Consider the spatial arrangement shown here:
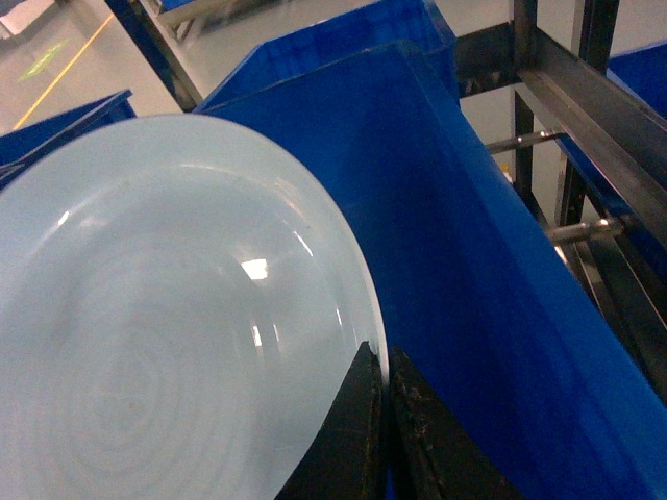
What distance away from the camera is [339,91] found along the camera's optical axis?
406mm

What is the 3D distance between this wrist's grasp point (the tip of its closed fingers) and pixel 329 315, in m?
0.019

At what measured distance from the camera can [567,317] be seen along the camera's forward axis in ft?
0.451

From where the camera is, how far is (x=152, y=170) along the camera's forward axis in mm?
140

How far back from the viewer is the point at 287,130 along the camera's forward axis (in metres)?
0.431

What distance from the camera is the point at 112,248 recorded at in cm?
14.8

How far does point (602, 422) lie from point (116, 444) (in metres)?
0.142

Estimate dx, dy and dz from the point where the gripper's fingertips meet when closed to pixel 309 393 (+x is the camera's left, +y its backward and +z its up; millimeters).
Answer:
(17, -11, -13)

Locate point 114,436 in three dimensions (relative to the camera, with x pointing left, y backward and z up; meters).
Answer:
(0.069, -0.127, -0.054)

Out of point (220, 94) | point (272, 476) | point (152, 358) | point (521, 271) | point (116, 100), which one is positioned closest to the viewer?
point (272, 476)

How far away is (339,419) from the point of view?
73mm

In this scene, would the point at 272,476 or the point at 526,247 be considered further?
the point at 526,247

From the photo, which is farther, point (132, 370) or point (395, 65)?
point (395, 65)

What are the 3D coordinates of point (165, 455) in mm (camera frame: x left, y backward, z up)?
(50, -121, -57)

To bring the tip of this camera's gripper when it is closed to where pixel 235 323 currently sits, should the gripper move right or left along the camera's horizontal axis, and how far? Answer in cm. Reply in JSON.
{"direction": "left", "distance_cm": 4.1}

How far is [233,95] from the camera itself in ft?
2.157

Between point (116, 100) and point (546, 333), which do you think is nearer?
point (546, 333)

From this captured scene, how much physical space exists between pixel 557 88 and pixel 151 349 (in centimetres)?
73.2

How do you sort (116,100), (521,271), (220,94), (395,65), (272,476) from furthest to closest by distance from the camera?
(116,100) > (220,94) > (395,65) > (521,271) > (272,476)

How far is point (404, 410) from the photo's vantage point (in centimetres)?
7.7

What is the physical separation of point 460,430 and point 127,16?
0.918 metres

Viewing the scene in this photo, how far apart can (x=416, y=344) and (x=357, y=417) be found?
288 millimetres

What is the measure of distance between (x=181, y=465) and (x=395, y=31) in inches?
33.21

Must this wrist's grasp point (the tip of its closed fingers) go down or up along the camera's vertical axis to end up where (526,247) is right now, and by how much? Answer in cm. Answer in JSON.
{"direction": "up", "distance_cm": 2.8}

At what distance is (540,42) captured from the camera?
743mm

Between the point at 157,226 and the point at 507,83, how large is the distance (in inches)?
31.26

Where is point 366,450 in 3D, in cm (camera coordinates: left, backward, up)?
(-0.4, -6.7, -3.1)
